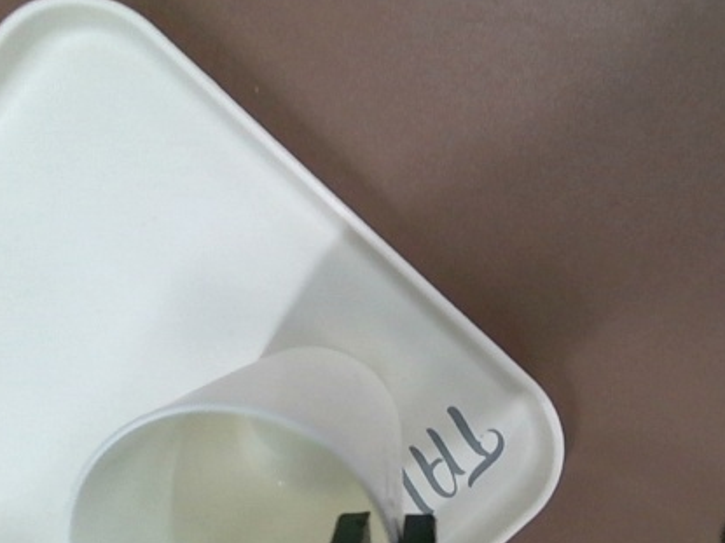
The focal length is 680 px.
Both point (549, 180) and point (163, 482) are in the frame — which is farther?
point (549, 180)

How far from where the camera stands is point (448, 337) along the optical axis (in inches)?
8.55

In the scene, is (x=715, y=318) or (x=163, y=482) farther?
(x=715, y=318)

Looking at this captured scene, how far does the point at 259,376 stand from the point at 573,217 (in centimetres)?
10.7

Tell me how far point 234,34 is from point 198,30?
1.1cm

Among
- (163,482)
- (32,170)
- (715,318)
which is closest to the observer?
(163,482)

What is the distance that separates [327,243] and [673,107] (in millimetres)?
114

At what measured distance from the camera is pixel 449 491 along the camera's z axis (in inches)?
8.87

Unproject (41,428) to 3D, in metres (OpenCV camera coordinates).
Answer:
(-0.111, 0.055, 0.244)

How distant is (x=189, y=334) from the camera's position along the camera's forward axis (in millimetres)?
230

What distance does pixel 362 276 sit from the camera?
8.58 inches

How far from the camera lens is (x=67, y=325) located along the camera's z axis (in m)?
0.236

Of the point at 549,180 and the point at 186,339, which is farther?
the point at 186,339

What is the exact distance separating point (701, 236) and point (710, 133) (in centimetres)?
3.2

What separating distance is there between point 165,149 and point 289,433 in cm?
9.8

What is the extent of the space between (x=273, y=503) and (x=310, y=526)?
0.045ft

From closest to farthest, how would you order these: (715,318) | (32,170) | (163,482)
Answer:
(163,482), (715,318), (32,170)

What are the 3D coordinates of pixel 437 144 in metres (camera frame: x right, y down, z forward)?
(0.024, -0.039, 0.211)

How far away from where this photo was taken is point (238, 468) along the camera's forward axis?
0.698 feet

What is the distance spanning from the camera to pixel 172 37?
8.58 inches

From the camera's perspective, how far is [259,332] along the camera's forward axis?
0.742ft

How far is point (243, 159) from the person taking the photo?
0.217 metres

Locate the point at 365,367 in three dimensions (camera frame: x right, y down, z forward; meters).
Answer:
(0.002, 0.032, 0.222)
